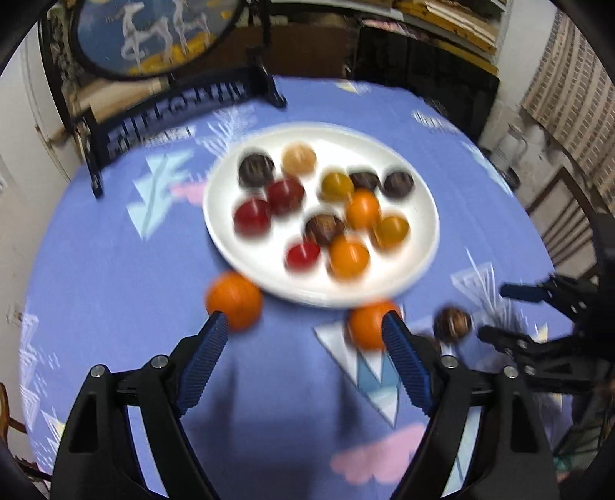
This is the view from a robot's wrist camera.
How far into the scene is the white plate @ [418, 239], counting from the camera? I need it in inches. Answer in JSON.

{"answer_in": 9.2}

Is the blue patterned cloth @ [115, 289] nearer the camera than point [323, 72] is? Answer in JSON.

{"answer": true}

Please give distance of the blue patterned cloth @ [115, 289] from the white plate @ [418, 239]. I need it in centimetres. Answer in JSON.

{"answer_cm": 33.4}

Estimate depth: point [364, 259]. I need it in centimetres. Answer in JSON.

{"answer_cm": 19.4}

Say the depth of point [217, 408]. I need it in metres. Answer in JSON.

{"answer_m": 0.151}

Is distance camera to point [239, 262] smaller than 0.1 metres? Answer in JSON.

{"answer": false}

